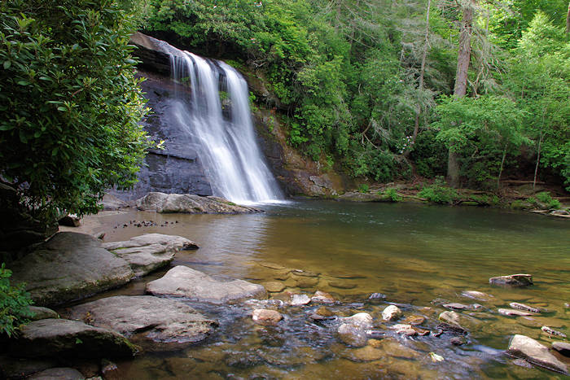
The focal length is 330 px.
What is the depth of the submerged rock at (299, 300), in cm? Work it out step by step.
Edge pixels: (290, 300), (311, 300)
Actual size ≈ 24.8 cm
Apparent size = 311 - 290 = 21 px
Depth = focal length * actual size / apparent size = 330 * 24.8 / 21 = 389.7 cm
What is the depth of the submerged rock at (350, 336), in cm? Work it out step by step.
Edge pixels: (337, 329), (367, 340)
Actual size ≈ 30.4 cm
Apparent size = sqrt((367 - 337)^2 + (340 - 329)^2) = 32 px
Depth = focal length * actual size / apparent size = 330 * 30.4 / 32 = 313.5 cm
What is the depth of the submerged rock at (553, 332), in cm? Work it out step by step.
Edge pixels: (541, 327), (565, 338)
Actual size ≈ 26.9 cm
Apparent size = sqrt((565 - 541)^2 + (338 - 327)^2) = 26 px
Depth = focal length * actual size / apparent size = 330 * 26.9 / 26 = 341.4 cm
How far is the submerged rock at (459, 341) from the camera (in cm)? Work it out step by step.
Edge pixels: (449, 341), (467, 340)
Actual size ≈ 16.1 cm
Apparent size = sqrt((467 - 449)^2 + (341 - 340)^2) = 18 px
Depth = focal length * actual size / apparent size = 330 * 16.1 / 18 = 295.2 cm
